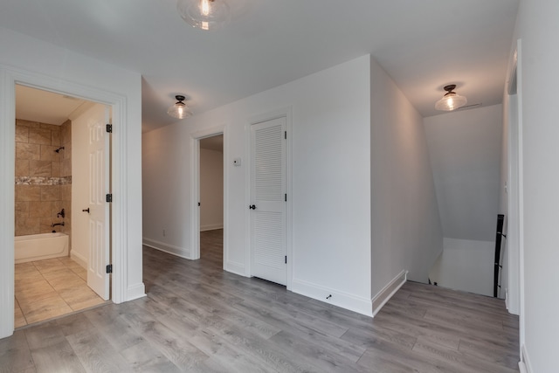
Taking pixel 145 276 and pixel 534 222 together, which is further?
pixel 145 276

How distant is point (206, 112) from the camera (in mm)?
4102

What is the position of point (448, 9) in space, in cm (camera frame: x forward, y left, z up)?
(181, -122, 128)

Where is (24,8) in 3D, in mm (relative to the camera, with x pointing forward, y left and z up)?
(1786, 1819, 1269)

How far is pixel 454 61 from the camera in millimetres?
2525

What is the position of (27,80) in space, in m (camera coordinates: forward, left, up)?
(2.12, 2.13, 0.89)

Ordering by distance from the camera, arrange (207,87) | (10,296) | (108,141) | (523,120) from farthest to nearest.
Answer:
(207,87) → (108,141) → (10,296) → (523,120)

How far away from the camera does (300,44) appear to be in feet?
7.41

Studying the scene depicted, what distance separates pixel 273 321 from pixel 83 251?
3.40 meters

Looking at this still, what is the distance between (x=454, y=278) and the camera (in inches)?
238

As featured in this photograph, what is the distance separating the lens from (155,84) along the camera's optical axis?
3070 mm

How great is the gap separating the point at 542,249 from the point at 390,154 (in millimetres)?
1867

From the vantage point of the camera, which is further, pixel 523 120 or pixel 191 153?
pixel 191 153

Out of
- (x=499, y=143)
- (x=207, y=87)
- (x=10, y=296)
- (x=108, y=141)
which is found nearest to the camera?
(x=10, y=296)

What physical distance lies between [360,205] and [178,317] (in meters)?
2.02

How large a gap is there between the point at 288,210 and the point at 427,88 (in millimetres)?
2346

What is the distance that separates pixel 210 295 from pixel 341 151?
7.06 ft

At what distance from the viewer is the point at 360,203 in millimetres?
2453

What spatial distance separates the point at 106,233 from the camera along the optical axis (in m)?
2.68

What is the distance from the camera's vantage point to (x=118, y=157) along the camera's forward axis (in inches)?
104

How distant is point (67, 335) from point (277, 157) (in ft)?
8.44

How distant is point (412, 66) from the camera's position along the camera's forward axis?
2.65 meters
